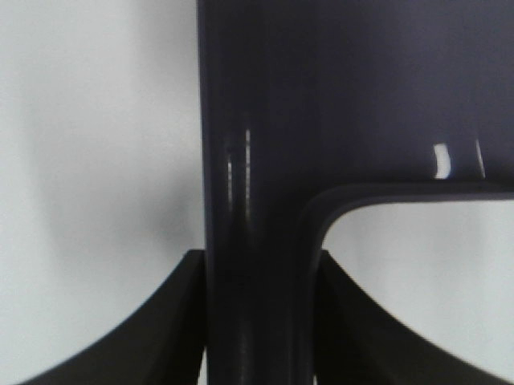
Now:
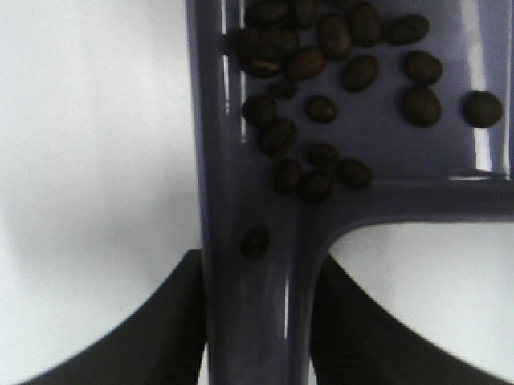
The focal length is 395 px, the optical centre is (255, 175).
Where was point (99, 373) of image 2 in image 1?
on the gripper
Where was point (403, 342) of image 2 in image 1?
on the gripper
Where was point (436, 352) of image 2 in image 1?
on the gripper
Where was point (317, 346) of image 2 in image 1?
on the gripper
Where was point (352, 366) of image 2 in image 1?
on the gripper
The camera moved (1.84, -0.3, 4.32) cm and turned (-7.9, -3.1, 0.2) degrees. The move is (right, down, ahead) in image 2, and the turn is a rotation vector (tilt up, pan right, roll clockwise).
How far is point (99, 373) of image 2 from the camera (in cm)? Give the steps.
Match in image 1: it moves with the camera, so can't triangulate
Depth by eye ≈ 6.2 cm
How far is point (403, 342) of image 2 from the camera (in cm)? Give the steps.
Match in image 1: it moves with the camera, so can't triangulate
Depth by eye ≈ 7.2 cm
